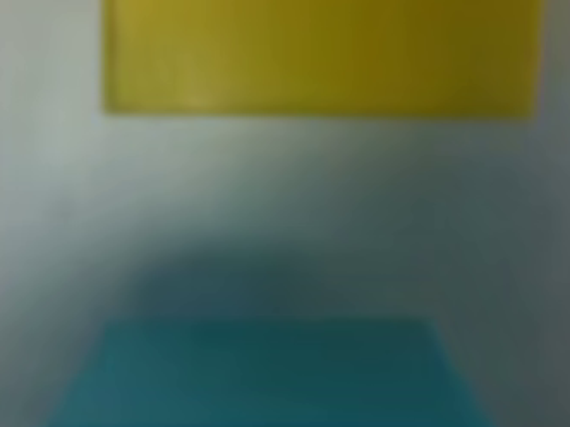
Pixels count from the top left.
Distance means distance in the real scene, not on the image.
spatial distance the point at column 320, row 160 to the point at column 124, row 127: 1.1 inches
the point at column 191, row 259 camera distance: 6.1 inches
line length the point at column 483, row 191 to the point at column 387, row 129: 0.6 inches
